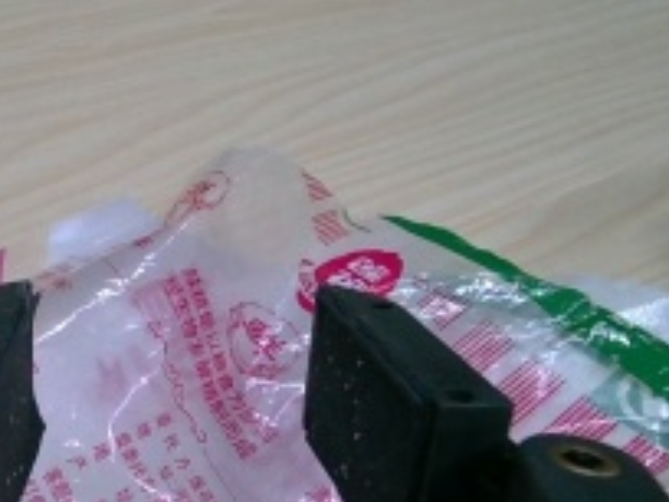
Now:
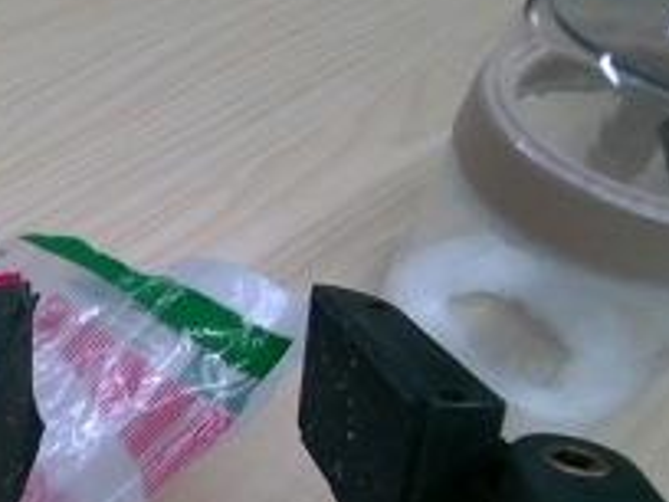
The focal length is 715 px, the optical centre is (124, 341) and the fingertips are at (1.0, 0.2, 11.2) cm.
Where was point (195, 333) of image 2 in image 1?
[615, 357]
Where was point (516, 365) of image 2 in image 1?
out of view
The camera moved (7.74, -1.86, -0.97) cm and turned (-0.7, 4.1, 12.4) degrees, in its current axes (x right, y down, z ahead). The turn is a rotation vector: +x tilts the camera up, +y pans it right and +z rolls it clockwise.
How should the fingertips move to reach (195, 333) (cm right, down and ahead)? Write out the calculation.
Same point in image 1: (615, 357)
Lens distortion: small
Without the rotation = (615, 357) rotated by (0.7, -4.1, -12.4) degrees = (535, 252)
Shift in x = 535 - 195 = 340 px
Pixels from centre = 535 - 124 = 411 px
Depth = (focal length × move right - pixels from centre × move ahead) / shift = (715 × 7.74 - 411 × (-0.97)) / 340 = (5534.1 - (-398.67)) / 340 = 5932.77 / 340 = 17.4 cm
Right of the camera = (x - centre x) × depth / focal length = (195 - 124) × 17.4 / 715 = 1.7 cm
Down from the camera = (y - centre y) × depth / focal length = (333 - 341) × 17.4 / 715 = -0.2 cm
Offset = (right, down, depth) - fingertips = (1.7, -0.2, 17.4) - (1.0, 0.2, 11.2) = (0.7, -0.4, 6.2) cm
Would closing now pinch that exact spot? no
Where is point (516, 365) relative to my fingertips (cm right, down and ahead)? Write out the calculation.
Same point in image 1: out of view, so can't triangulate
Estimated depth ≈ 19.0 cm
Right of the camera = (x - centre x) × depth / focal length = (516 - 124) × 19.0 / 715 = 10.4 cm
Down from the camera = (y - centre y) × depth / focal length = (365 - 341) × 19.0 / 715 = 0.6 cm
Offset = (right, down, depth) - fingertips = (10.4, 0.6, 19.0) - (1.0, 0.2, 11.2) = (9.4, 0.4, 7.8) cm
Would closing now pinch that exact spot? no
